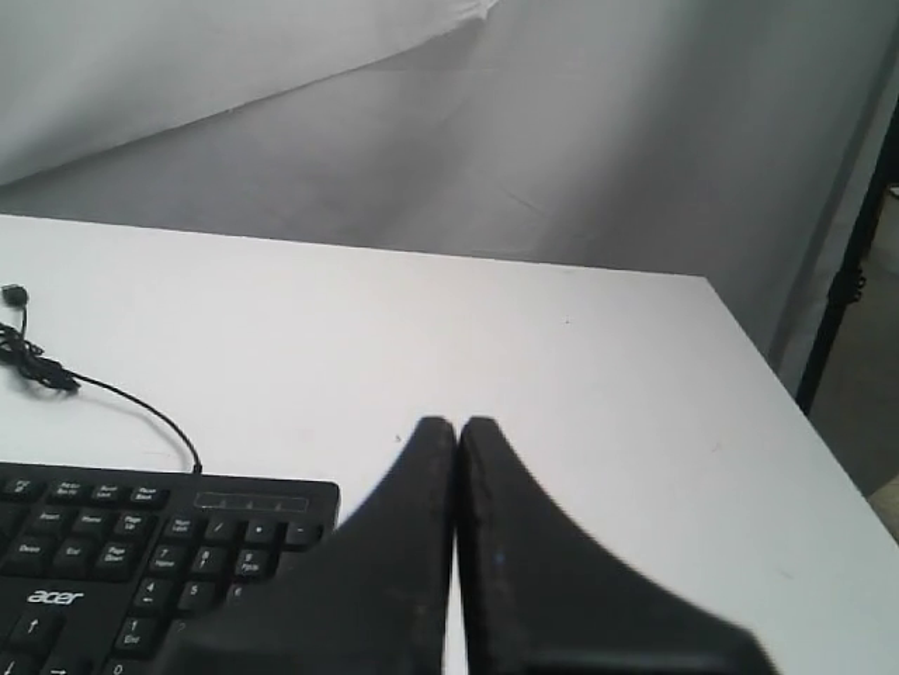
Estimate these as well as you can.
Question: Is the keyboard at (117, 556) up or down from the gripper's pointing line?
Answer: Down.

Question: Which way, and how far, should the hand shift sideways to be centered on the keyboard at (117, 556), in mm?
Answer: Left: 161 mm.

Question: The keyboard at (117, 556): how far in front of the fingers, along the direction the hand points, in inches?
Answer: 7.0 in.

